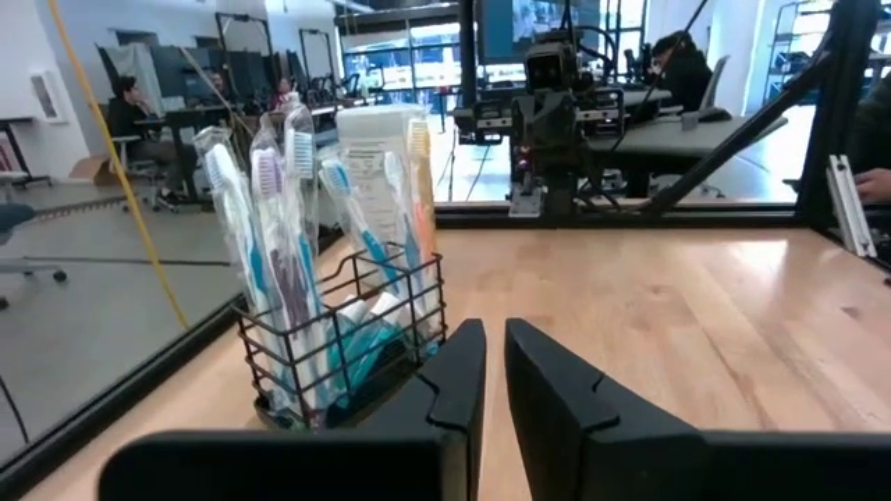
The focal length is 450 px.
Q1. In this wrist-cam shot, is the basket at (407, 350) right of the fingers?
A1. nope

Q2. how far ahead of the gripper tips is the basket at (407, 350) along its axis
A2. Approximately 0.226 m.

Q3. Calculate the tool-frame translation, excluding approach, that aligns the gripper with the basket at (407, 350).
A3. Left 0.046 m and down 0.145 m.

